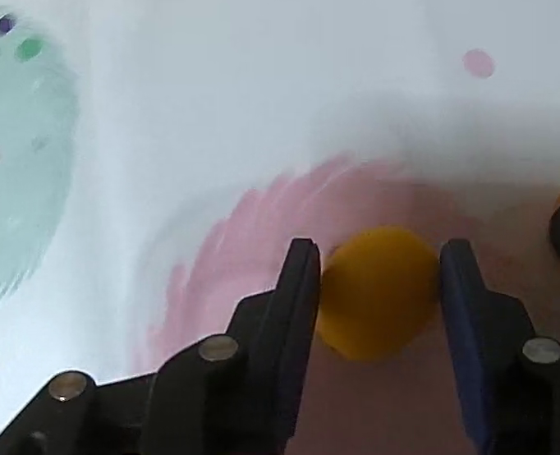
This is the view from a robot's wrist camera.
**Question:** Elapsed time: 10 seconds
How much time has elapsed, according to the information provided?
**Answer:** The elapsed time is 10 seconds.

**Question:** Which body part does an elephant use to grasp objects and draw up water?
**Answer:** An elephant uses its trunk for these purposes.

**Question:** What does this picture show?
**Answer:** The picture shows a dark two-fingered gripper around a yellow-orange, rounded object above a pale, patterned surface.

**Question:** What is the Euclidean distance between the small orange fruit at (376, 292) and pixel (69, 290), in centimetres? Round it.
**Answer:** About 9 cm

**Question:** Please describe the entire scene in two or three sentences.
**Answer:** Two dark gripper fingers are positioned on either side of a round, yellow-orange object. Beneath them is a pale surface decorated with a large pink shape, a pale green shape and a few small coloured dots. Part of another dark item is visible at the right edge.

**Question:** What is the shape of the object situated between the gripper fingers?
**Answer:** Round, like a ball

